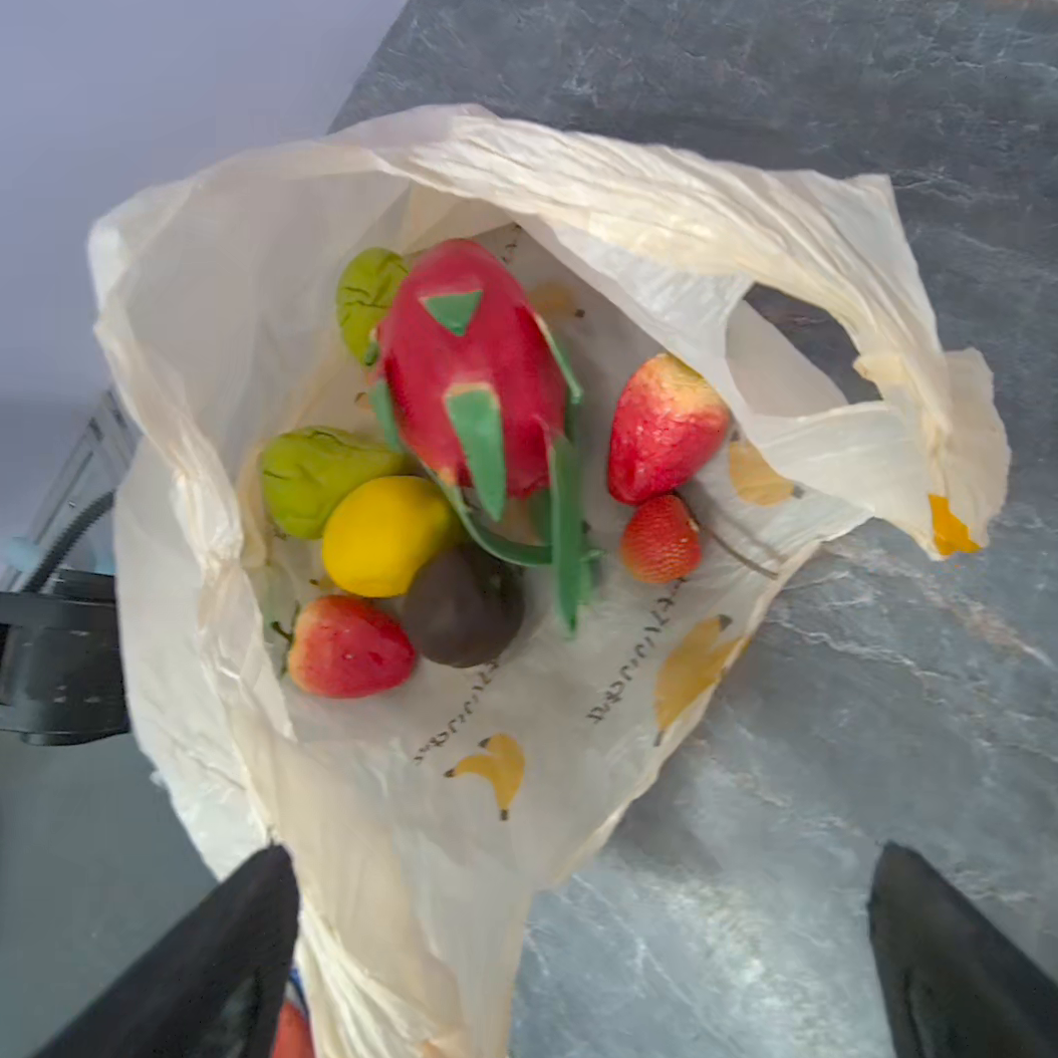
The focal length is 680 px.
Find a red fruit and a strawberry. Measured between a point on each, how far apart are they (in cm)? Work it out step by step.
Red fruit: at (673, 414), depth ~ 31.0 cm
Strawberry: at (659, 547), depth ~ 31.5 cm
Gap in the image plane ~ 5.8 cm
Depth gap = 31.5 - 31.0 = 0.5 cm
Total distance = sqrt(gap in the image plane**2 + depth gap**2) = sqrt(5.8**2 + 0.5**2) = 5.8 cm
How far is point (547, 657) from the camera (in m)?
0.363
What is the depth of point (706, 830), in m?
0.312
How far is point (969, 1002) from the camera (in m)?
0.072
